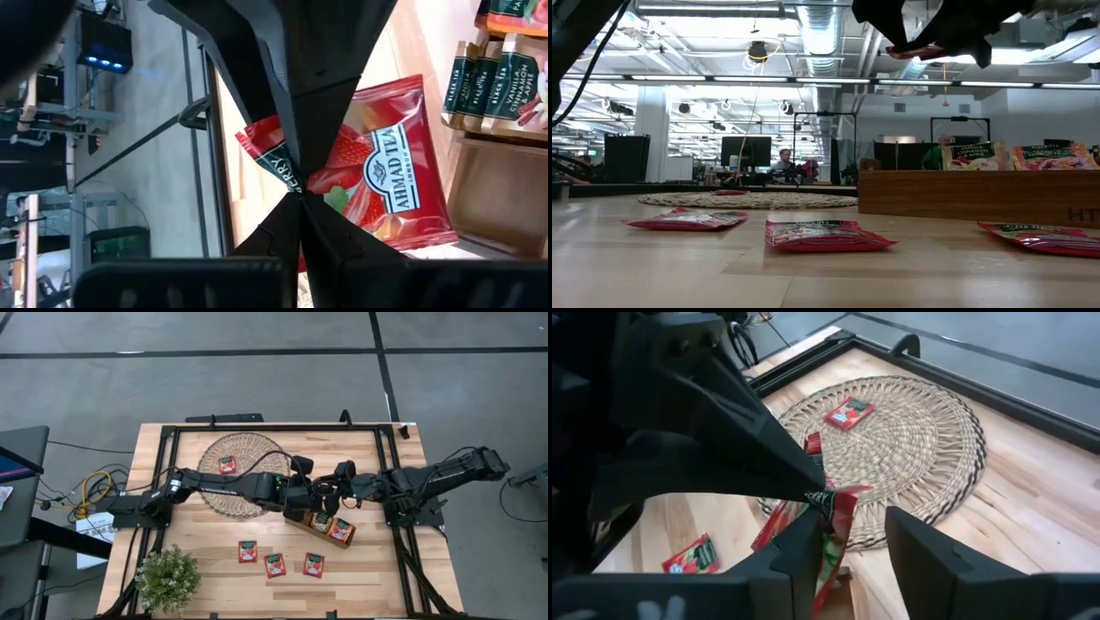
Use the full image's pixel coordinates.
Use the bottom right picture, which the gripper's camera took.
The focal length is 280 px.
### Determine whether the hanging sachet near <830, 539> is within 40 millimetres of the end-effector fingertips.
Yes.

